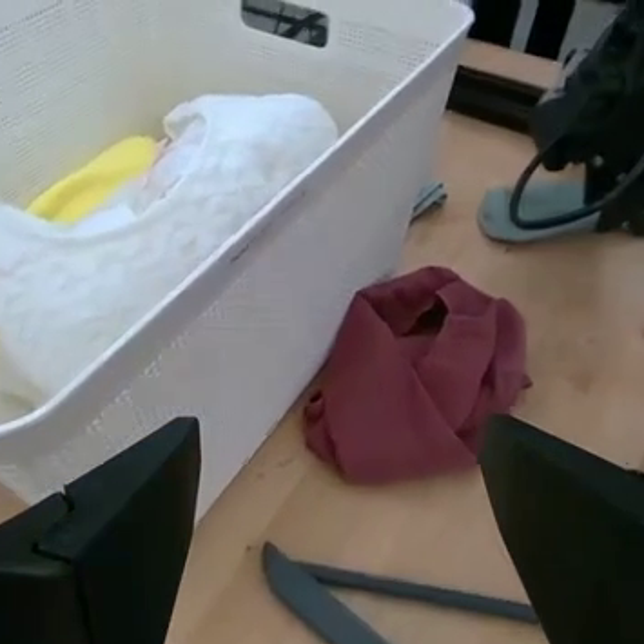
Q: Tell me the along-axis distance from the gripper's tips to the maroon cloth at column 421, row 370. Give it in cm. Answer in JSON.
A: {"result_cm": 27.3}
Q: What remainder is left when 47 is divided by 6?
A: The remainder is 5.
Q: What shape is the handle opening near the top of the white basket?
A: It is a rectangle with rounded corners.
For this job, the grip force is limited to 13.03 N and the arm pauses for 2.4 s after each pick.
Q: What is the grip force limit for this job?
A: The grip force limit is 13.03 N.
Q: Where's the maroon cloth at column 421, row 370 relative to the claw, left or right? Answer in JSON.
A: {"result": "right"}
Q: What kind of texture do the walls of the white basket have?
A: A fine, woven-looking mesh texture
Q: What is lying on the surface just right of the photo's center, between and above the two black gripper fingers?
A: A crumpled maroon cloth
